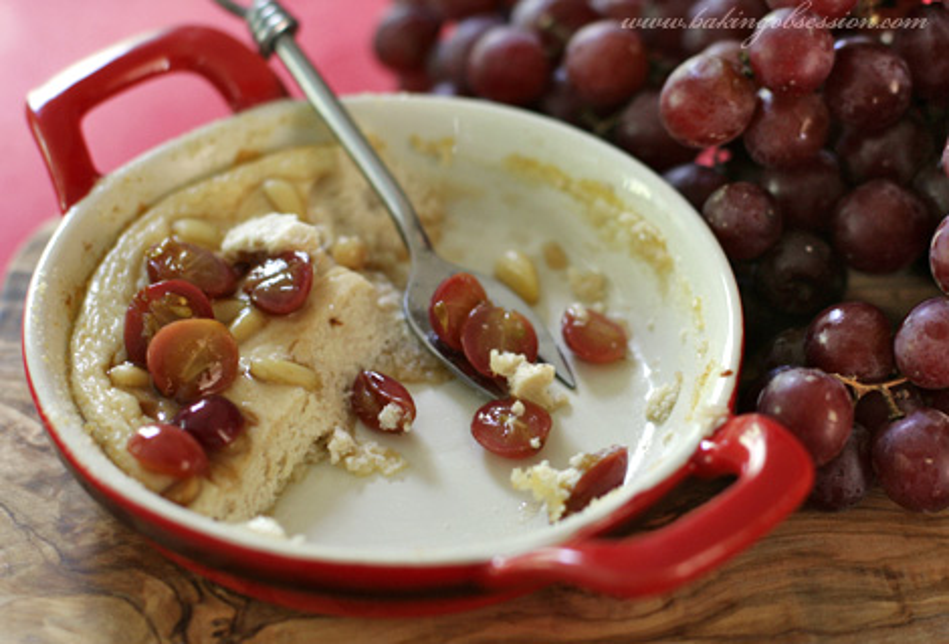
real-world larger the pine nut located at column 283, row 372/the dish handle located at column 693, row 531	the dish handle
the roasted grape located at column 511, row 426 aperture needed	0.02 metres
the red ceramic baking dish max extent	0.18 metres
